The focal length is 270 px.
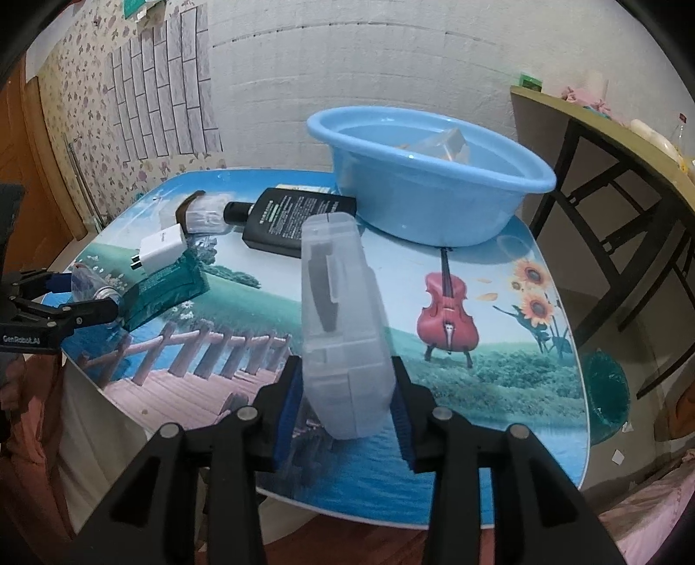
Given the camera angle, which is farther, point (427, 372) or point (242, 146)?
point (242, 146)

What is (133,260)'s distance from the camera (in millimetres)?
192

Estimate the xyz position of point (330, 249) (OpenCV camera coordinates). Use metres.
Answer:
(-0.006, -0.020, 0.123)

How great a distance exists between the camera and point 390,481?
10.8cm

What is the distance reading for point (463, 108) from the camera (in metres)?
0.537

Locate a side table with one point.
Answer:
(608, 130)

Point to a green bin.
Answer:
[606, 391]

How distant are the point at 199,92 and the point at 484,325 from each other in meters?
1.009

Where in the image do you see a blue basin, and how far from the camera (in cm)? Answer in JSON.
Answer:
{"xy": [434, 208], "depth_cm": 18.7}

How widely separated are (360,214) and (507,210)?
0.434 feet

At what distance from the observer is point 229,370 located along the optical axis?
0.148m

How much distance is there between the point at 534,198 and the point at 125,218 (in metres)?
1.025

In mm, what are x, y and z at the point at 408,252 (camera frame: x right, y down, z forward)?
(57, -35, 229)

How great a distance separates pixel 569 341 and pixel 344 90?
75.1 cm

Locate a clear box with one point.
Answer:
[451,141]

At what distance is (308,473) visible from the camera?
11.0 cm

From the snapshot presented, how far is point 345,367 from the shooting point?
0.080 m

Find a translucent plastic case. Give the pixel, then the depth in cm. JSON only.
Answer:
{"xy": [342, 313], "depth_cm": 9.6}

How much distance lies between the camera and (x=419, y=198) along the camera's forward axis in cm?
18.2

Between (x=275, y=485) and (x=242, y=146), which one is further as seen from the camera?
(x=242, y=146)

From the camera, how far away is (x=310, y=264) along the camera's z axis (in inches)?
4.62

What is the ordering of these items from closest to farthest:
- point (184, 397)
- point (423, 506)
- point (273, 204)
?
point (423, 506), point (184, 397), point (273, 204)
